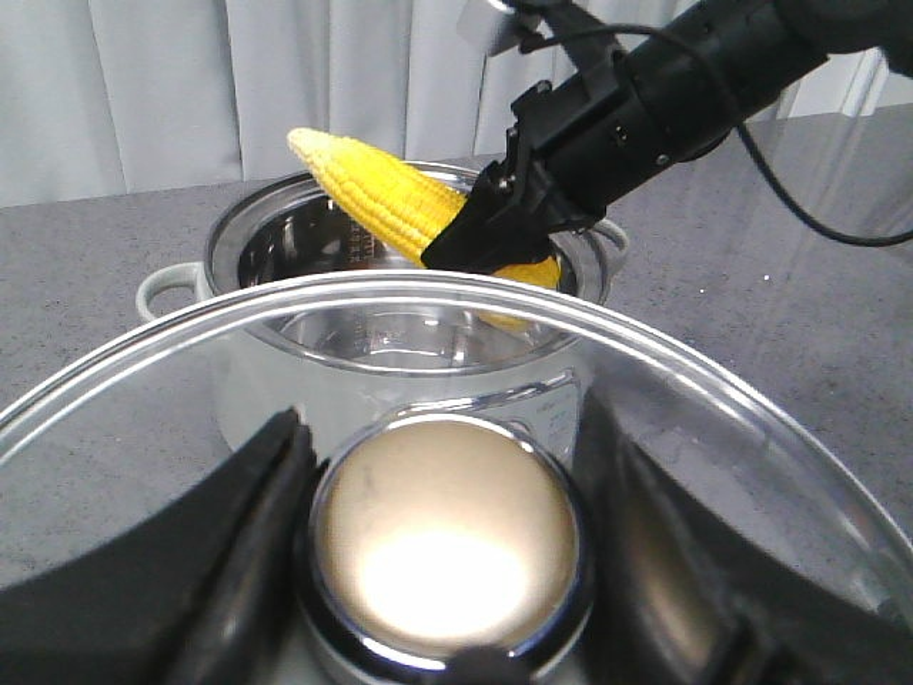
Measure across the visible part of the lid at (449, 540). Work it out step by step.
Physical size: about 3.6 cm
Edge pixels: (313, 540), (578, 540)
Apparent size = 578 - 313 = 265 px
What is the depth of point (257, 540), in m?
0.09
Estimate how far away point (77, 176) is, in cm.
69.1
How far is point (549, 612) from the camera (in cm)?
9.0
